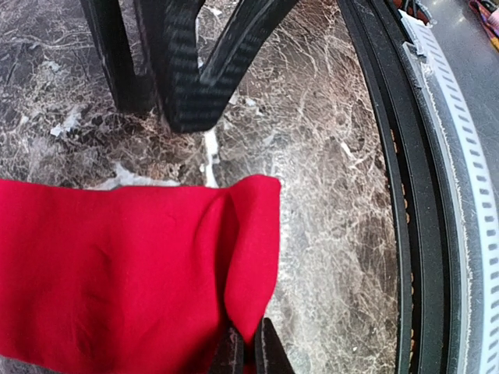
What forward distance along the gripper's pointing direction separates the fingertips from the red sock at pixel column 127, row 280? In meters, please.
0.007
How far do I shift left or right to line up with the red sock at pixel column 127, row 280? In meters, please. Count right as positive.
-0.046
